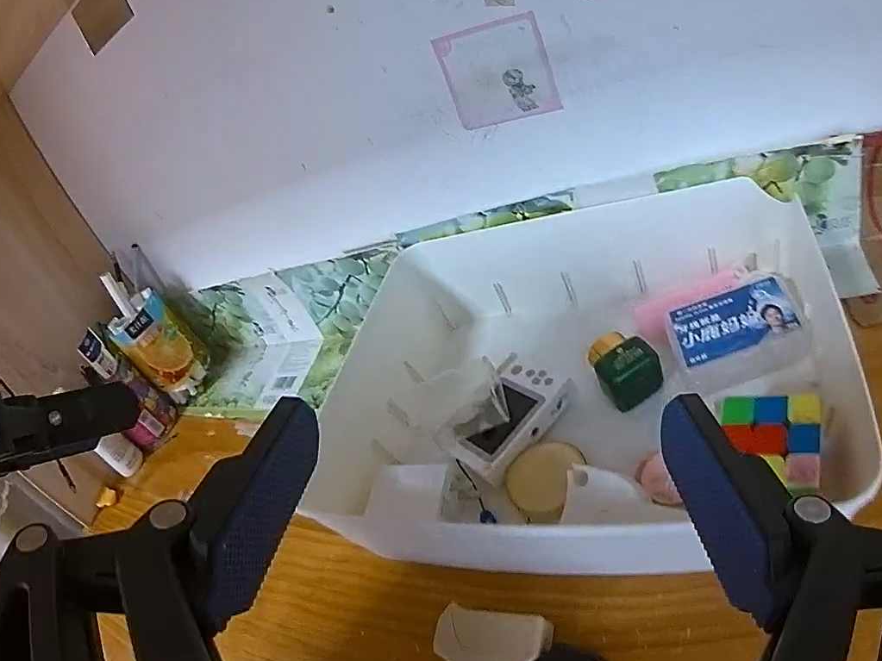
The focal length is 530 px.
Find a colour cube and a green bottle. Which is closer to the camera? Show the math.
Colour cube: pixel (783, 427), depth ≈ 21.9 cm
Green bottle: pixel (624, 364), depth ≈ 31.2 cm
Comparison: 21.9 < 31.2
Answer: colour cube
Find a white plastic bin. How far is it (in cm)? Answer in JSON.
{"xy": [538, 290], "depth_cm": 42.9}
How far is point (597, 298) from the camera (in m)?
0.419
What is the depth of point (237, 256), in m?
0.489
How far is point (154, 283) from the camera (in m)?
0.549
